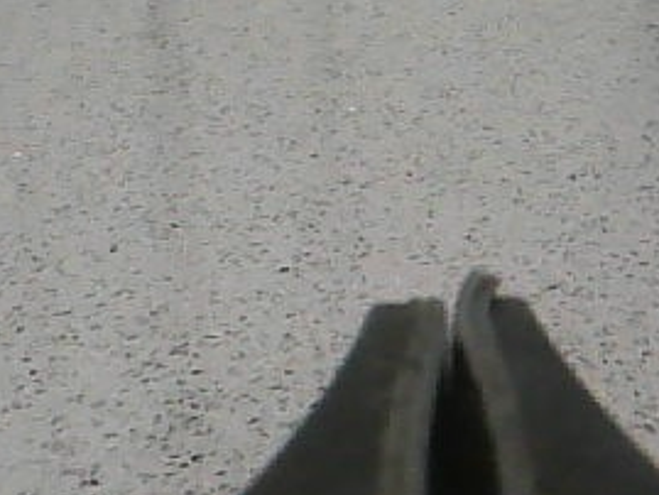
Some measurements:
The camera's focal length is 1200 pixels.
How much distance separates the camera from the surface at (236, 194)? Approximately 34.5 centimetres.
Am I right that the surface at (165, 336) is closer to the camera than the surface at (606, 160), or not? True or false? True.
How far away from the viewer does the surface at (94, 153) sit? Approximately 37.8 centimetres.
